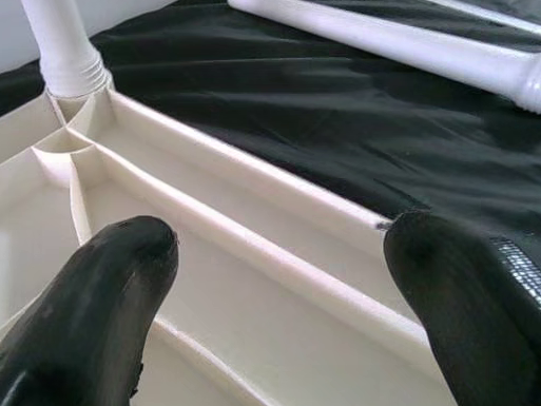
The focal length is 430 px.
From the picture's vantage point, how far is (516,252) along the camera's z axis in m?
0.071

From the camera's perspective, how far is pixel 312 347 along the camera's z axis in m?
0.203

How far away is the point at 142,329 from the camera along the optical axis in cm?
8.1

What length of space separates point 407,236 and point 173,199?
0.613 feet

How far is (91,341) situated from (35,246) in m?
0.214

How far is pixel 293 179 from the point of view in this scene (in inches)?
10.06

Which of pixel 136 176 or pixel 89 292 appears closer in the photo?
pixel 89 292

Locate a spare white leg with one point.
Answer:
[403, 39]

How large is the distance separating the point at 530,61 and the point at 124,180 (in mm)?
350

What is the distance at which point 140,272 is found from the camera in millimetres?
78

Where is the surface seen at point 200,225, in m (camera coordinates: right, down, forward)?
(-0.041, 0.013, 0.251)

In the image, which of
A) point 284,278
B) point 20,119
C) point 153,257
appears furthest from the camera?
point 20,119

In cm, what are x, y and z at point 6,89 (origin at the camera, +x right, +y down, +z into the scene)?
(-24.7, -10.7, 39.0)

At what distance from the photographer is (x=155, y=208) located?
0.272 m

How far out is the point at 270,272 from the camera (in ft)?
0.761

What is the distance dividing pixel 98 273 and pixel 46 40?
27.6 cm

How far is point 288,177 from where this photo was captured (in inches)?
10.10

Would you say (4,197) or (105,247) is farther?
(4,197)
